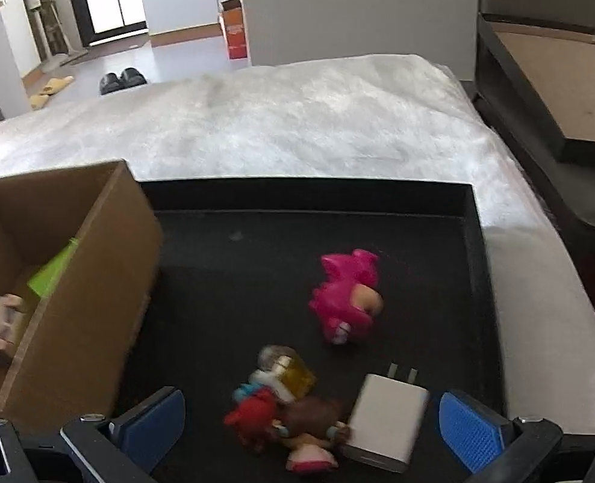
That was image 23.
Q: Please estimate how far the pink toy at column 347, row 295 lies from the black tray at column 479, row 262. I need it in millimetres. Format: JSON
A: {"value_mm": 99}
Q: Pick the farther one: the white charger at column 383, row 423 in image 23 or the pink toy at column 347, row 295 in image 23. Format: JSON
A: {"value": "pink toy"}
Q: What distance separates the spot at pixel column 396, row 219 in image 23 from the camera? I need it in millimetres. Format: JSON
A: {"value_mm": 360}
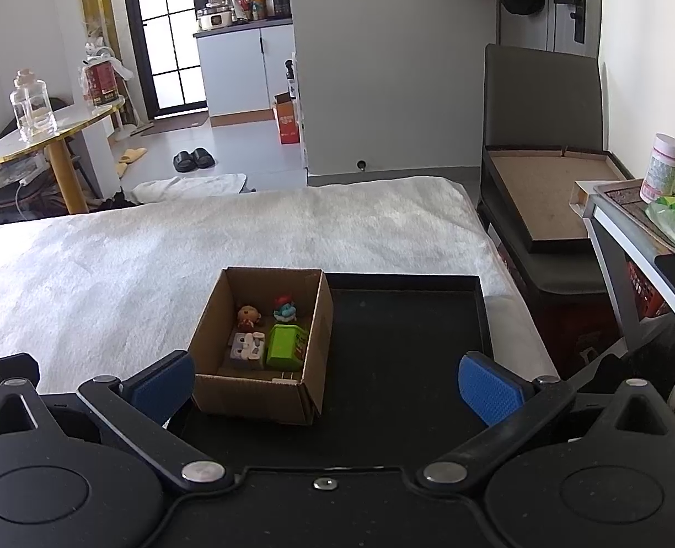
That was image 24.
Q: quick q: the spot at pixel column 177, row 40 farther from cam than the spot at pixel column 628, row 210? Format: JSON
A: {"value": true}
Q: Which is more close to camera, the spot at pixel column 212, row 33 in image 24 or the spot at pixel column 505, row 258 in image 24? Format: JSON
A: {"value": "spot at pixel column 505, row 258 in image 24"}
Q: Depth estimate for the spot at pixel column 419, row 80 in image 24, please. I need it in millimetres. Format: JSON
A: {"value_mm": 1635}
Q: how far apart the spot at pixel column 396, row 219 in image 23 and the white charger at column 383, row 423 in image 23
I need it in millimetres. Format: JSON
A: {"value_mm": 185}
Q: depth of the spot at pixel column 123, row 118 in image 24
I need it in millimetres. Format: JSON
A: {"value_mm": 2957}
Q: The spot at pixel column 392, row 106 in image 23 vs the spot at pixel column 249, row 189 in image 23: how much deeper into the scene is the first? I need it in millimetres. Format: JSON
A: {"value_mm": 153}
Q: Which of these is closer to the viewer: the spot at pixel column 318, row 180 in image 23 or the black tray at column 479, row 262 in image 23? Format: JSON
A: {"value": "black tray at column 479, row 262 in image 23"}
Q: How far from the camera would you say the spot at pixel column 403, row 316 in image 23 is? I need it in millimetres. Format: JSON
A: {"value_mm": 289}
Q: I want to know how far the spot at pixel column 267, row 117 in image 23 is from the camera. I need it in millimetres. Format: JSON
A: {"value_mm": 549}
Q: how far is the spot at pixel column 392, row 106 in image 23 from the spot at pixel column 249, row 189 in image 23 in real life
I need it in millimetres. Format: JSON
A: {"value_mm": 250}
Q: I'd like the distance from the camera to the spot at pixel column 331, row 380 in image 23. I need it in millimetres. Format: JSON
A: {"value_mm": 259}
